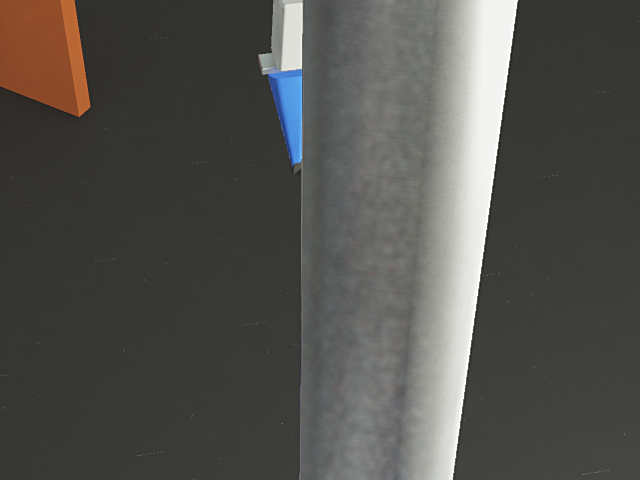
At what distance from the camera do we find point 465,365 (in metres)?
0.494

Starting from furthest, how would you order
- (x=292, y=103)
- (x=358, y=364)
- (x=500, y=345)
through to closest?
(x=500, y=345) > (x=292, y=103) > (x=358, y=364)

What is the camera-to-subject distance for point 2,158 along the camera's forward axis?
2.258m

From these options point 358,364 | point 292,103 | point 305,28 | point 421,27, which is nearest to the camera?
point 421,27

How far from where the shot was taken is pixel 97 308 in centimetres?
199.0

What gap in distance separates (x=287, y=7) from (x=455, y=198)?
404mm

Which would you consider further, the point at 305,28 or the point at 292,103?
the point at 292,103

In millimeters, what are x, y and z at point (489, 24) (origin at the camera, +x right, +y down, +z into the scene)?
(54, -69, 373)

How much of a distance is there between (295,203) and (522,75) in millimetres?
623

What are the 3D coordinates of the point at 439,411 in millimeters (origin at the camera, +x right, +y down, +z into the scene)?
(50, 71, 487)

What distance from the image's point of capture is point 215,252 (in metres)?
2.089

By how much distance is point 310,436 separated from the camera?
513mm

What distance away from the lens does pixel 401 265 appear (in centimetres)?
42.5

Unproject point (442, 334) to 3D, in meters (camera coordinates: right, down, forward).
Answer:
(0.048, 0.037, 0.455)

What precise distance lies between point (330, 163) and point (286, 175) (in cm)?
183.4

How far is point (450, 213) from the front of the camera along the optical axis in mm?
415

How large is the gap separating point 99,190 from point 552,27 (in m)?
1.082

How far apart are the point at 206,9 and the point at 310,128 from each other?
2.282 metres

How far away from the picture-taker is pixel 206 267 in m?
2.063

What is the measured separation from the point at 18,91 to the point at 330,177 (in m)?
2.092

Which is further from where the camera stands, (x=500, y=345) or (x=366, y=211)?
(x=500, y=345)

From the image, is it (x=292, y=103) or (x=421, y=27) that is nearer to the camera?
(x=421, y=27)

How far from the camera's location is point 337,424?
1.607 feet
